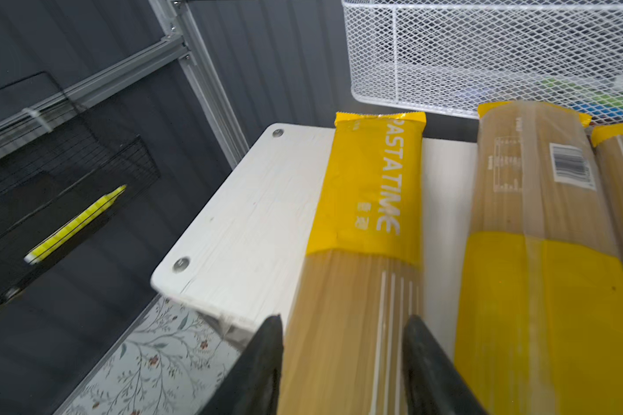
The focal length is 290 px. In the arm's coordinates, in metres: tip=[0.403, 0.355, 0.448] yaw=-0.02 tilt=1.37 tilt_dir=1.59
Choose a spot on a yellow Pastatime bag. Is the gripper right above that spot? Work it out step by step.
Yellow Pastatime bag: at (356, 299)
Where the gripper would land: (363, 402)
Gap right in the image ~ 0.000 m
Gap up in the image ~ 0.043 m
Image right, in the arm's axes = (cos(yaw), sin(yaw)) = (cos(-0.02), sin(-0.02)) = (1.000, -0.020)
Image up, in the arm's axes = (-sin(yaw), cos(yaw)) = (0.020, 1.000)
Move = gap right * image right + gap up * image up = 0.000 * (1.000, -0.020) + 0.043 * (0.020, 1.000) = (0.001, 0.043) m
Goal = tip + move = (0.403, 0.355) + (0.001, 0.043) = (0.404, 0.398) m
Length of the move = sqrt(0.001**2 + 0.043**2) = 0.043 m
Lined up (within 0.02 m)? 0.043 >= 0.02, so no
